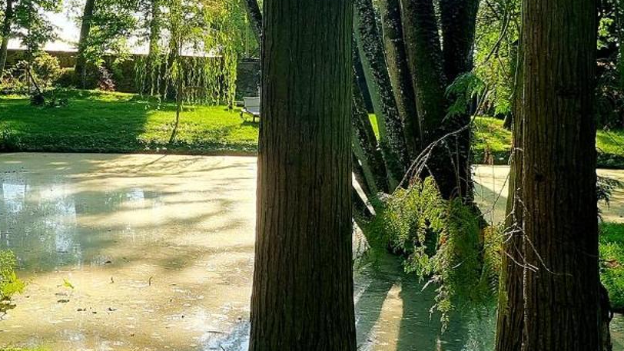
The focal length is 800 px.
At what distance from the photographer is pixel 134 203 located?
1059cm

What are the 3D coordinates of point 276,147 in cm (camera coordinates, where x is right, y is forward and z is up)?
(-13, 286, 10)

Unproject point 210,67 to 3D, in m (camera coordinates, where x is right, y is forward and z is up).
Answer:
(-2.16, 16.71, 2.27)

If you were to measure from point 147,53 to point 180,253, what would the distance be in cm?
1256

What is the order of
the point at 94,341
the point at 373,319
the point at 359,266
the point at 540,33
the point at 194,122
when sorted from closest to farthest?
the point at 540,33, the point at 94,341, the point at 373,319, the point at 359,266, the point at 194,122

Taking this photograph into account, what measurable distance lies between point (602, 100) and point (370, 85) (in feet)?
13.5

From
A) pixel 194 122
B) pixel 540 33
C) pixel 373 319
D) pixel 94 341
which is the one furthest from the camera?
pixel 194 122

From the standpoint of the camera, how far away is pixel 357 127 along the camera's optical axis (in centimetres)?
712

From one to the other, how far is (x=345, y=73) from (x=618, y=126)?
1.08 meters

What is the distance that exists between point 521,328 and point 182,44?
45.7ft

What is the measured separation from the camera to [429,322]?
6.07 metres

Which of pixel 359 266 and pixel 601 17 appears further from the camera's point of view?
pixel 359 266

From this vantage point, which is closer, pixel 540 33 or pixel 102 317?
pixel 540 33

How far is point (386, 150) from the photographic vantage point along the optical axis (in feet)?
23.8

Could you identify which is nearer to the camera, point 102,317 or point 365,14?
point 102,317

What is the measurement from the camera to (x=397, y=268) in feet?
26.5

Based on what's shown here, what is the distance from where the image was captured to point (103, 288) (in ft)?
21.0

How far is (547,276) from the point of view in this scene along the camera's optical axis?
2.61 meters

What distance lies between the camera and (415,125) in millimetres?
6917

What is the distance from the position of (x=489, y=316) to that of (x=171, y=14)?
11.2 metres

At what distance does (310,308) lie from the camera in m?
2.88

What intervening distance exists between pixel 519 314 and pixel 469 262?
28 centimetres

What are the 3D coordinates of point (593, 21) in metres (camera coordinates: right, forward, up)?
(0.88, 2.54, 0.49)
